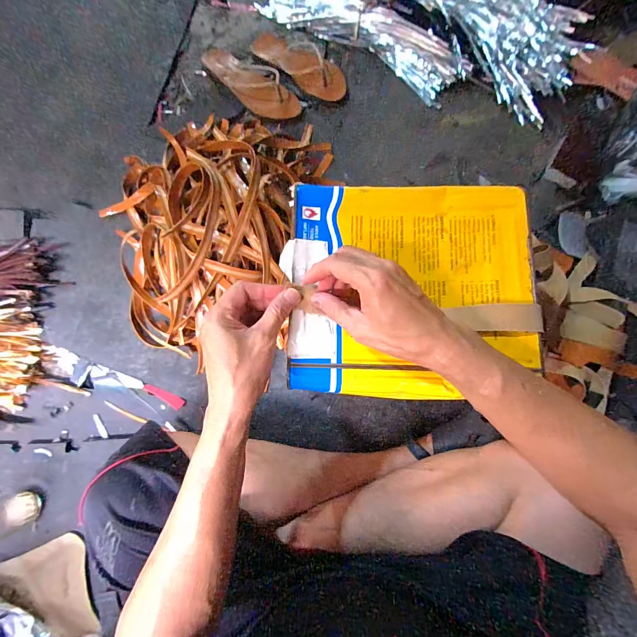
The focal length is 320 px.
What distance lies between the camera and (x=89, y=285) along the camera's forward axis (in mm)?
609

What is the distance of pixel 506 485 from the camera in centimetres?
35.4

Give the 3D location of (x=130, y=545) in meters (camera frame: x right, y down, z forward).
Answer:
(-0.208, 0.251, 0.355)

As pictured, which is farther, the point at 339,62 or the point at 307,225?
the point at 339,62

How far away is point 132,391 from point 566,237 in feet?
2.850

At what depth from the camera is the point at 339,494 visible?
0.449 meters

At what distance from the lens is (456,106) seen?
0.687 meters

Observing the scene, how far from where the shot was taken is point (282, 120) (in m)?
0.688

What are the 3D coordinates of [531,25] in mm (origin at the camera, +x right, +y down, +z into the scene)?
(407, -559, 613)

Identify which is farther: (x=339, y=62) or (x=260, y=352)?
(x=339, y=62)

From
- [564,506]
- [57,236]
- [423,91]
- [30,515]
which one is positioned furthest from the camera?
[423,91]

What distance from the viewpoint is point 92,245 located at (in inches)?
24.23

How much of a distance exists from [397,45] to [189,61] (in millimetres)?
465

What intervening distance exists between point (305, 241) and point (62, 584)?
0.642m

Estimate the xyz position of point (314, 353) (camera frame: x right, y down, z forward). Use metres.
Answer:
(-0.004, 0.036, 0.331)

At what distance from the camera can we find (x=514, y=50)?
24.94 inches

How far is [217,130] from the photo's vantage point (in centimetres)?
61.2

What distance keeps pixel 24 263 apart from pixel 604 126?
3.678 feet

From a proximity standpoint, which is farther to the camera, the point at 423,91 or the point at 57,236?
the point at 423,91

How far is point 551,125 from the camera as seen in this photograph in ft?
2.145

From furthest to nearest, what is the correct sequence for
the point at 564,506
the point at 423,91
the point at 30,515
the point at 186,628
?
1. the point at 423,91
2. the point at 30,515
3. the point at 564,506
4. the point at 186,628

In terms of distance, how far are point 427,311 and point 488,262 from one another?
0.119m

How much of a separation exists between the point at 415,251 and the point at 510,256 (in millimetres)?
98
